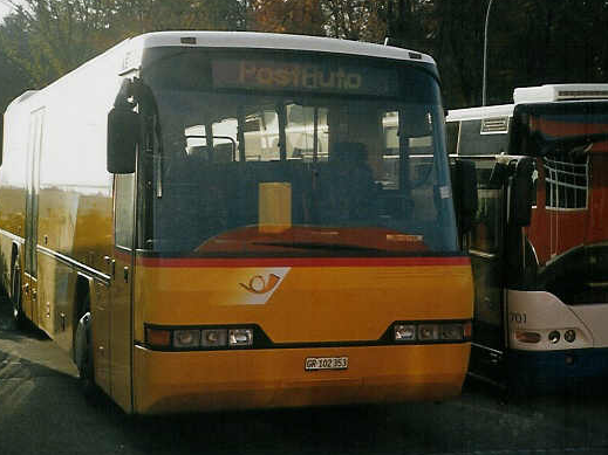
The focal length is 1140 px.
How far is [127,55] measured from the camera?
791cm

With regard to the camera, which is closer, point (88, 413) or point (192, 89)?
point (192, 89)

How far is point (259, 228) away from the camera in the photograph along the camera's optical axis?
7158 mm

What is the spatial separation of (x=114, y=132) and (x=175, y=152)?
396mm

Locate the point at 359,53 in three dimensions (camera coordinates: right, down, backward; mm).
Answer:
(378, -1199, -7762)

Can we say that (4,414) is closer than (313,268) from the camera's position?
No

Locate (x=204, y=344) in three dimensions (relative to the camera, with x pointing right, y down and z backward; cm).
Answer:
(-61, 72, -706)

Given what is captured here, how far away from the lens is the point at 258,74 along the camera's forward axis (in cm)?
748

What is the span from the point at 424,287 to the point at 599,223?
2.17 m

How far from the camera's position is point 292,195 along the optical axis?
7237 millimetres

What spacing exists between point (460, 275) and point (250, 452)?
1.89m

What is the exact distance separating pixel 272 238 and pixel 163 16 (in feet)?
55.4

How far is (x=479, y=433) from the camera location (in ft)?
27.9

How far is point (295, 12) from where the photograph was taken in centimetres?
2383

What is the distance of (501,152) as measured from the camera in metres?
9.47

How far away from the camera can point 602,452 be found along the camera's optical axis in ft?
26.0

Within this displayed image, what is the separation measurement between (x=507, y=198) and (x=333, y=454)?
2.68 meters

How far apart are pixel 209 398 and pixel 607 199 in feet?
12.2

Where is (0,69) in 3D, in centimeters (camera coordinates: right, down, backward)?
(-683, -357, -2577)

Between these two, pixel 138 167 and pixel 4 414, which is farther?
pixel 4 414

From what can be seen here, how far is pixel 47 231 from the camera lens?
11.1 m
